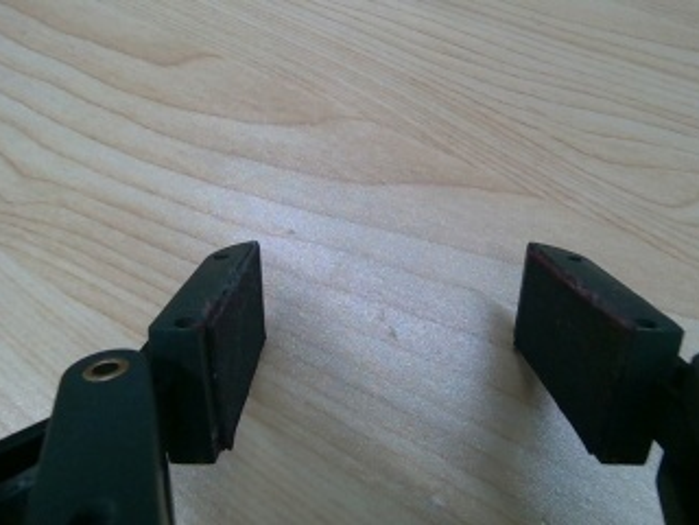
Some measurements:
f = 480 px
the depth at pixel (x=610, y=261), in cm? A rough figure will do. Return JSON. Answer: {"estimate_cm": 12}
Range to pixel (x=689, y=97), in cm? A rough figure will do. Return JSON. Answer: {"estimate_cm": 15}
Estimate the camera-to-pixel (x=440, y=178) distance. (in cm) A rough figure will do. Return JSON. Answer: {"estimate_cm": 13}
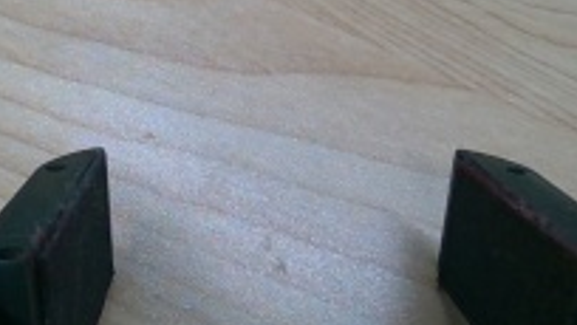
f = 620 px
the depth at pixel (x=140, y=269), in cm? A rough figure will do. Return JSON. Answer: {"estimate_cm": 11}
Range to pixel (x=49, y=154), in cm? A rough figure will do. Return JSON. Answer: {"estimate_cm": 12}
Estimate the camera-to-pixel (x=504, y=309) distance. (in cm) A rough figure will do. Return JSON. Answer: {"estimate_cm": 8}
